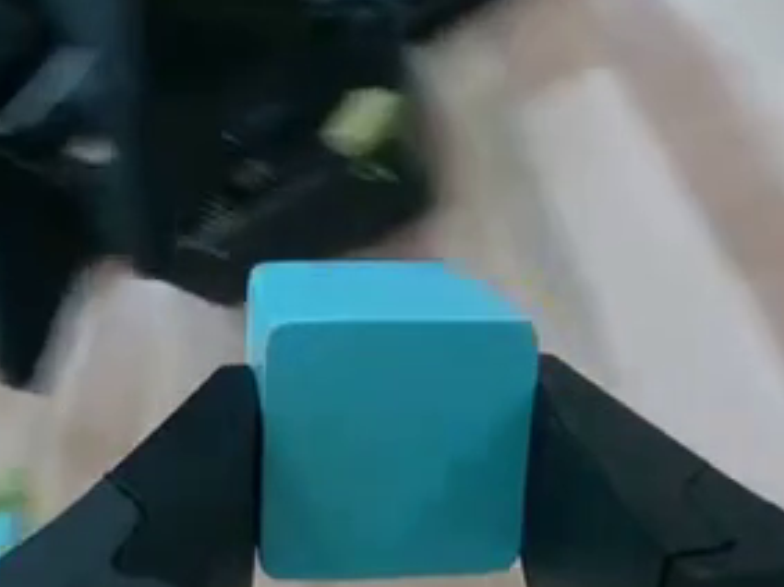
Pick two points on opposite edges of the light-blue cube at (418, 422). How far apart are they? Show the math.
Actual size ≈ 2.8 cm
Opposite edges: (264, 422), (530, 422)
Size in the image = 530 − 264 = 266 px
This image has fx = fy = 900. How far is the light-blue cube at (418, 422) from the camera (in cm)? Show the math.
Depth = focal length × actual size ÷ size in the image = 900 × 2.8 ÷ 266 = 9.5 cm
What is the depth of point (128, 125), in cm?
17.8
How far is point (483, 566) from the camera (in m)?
0.097
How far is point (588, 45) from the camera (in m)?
0.405
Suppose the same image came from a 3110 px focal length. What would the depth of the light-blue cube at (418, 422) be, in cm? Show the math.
Depth = focal length × actual size ÷ size in the image = 3110 × 2.8 ÷ 266 = 32.7 cm
